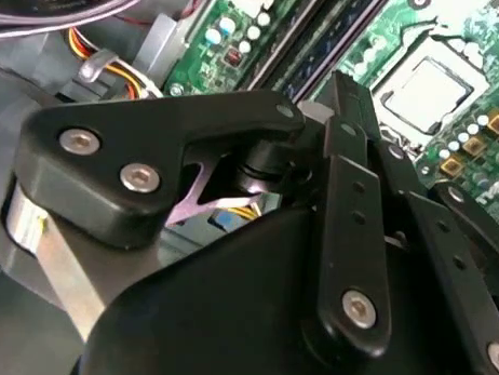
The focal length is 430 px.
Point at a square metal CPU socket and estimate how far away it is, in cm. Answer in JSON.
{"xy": [433, 85], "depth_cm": 22.8}
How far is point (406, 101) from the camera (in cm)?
23.4
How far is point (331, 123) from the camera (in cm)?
12.2
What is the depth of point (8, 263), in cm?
8.3
